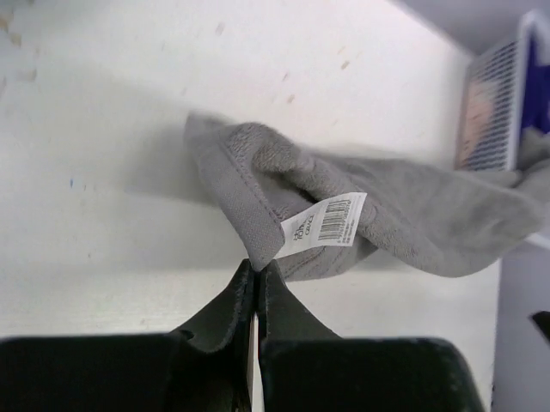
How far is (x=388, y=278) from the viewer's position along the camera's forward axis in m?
0.488

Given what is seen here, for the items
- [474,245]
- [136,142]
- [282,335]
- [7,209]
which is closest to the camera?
[282,335]

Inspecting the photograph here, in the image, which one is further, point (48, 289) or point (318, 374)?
point (48, 289)

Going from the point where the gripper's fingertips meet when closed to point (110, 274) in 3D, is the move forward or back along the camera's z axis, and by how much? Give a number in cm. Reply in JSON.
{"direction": "forward", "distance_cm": 15.0}

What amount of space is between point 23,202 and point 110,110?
10.5cm

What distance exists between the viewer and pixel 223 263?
0.355 metres

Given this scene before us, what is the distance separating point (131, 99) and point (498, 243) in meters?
0.447

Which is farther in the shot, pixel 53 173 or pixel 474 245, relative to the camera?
pixel 474 245

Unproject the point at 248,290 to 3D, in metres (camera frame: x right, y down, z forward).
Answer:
(-0.010, 0.026, 0.106)

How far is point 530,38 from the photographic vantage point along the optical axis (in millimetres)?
506

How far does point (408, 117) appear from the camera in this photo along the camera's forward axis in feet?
1.695

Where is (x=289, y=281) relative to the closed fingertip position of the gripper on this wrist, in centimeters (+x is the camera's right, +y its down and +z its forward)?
(1.8, 6.2, 24.8)

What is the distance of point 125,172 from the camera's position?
30.6 cm

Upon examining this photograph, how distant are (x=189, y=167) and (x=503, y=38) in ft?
1.911

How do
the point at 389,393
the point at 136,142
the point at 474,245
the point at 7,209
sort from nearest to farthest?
1. the point at 389,393
2. the point at 7,209
3. the point at 136,142
4. the point at 474,245

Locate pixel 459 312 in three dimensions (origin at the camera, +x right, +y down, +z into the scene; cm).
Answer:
(31.4, 18.3, 58.2)

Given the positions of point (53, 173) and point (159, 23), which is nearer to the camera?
point (53, 173)

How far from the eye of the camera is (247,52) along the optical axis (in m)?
0.373

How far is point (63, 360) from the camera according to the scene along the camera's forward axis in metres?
0.032

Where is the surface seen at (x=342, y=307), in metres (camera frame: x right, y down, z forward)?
(0.082, 0.131, 0.441)

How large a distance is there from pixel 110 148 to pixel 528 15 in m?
0.622

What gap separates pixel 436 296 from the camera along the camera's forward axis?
0.547 metres

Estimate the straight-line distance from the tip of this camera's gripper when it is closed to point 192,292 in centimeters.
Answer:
21.4

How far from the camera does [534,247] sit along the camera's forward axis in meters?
0.668

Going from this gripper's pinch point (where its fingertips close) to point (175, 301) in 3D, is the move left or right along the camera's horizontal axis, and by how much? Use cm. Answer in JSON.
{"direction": "left", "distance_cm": 9.5}

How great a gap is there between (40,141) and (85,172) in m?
0.040

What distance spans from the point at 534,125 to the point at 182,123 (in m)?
0.605
